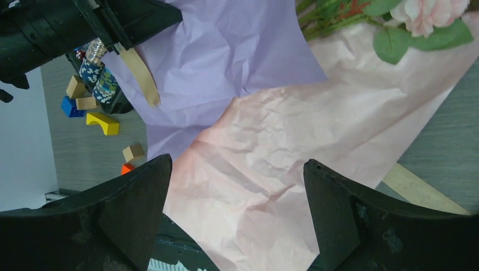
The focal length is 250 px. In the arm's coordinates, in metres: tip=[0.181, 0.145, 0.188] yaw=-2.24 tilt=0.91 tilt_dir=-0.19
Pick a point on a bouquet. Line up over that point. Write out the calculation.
Bouquet: at (421, 25)
Where the gripper would land: (311, 137)
Offset right in the image ~ 0.100 m
Offset up in the image ~ 0.104 m
Image right, in the arm's axes = (cos(yaw), sin(yaw)) = (cos(-2.24), sin(-2.24)) = (-0.620, -0.784)
Image up, in the arm's axes = (-sin(yaw), cos(yaw)) = (0.784, -0.620)
Move = offset right * image right + offset up * image up = 0.100 * (-0.620, -0.784) + 0.104 * (0.784, -0.620) = (0.020, -0.143) m
New position = tip + move = (0.181, 0.145) + (0.020, -0.143) = (0.201, 0.002) m
Length of the move = sqrt(0.020**2 + (-0.143)**2) = 0.144 m
Lined up before the move (within 0.02 m)? 0.144 >= 0.02, so no
